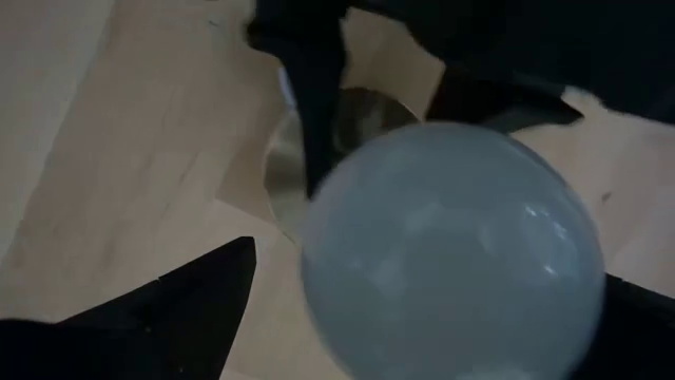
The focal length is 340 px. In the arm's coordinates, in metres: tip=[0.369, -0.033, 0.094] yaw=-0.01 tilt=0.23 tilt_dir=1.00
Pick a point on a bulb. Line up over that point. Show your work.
Bulb: pixel (454, 253)
Spot straight below the gripper: (373, 249)
Gap right in the image ≈ 0.004 m
Gap up in the image ≈ 0.016 m
Image right, in the arm's axes = (cos(yaw), sin(yaw)) = (cos(-0.01), sin(-0.01)) = (1.000, -0.010)
Image up, in the arm's axes = (-sin(yaw), cos(yaw)) = (0.010, 1.000)
Move = gap right × image right + gap up × image up = 0.004 × (1.000, -0.010) + 0.016 × (0.010, 1.000) = (0.004, 0.016) m
New position = tip + move = (0.369, -0.033) + (0.004, 0.016) = (0.373, -0.017) m
Length of the move = √(0.004² + 0.016²) = 0.016 m
Lined up before the move (within 0.02 m)? 0.016 < 0.02, so yes
